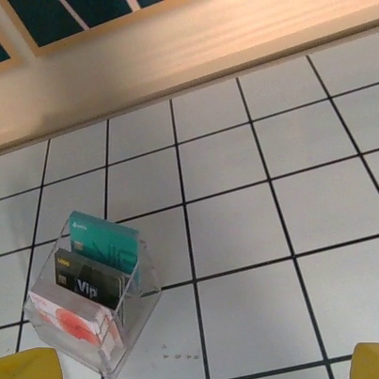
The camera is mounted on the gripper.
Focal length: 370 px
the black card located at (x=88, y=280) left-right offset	10.4cm to the left
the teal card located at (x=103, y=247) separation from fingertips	27.3cm
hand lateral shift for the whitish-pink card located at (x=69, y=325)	12.0cm to the left
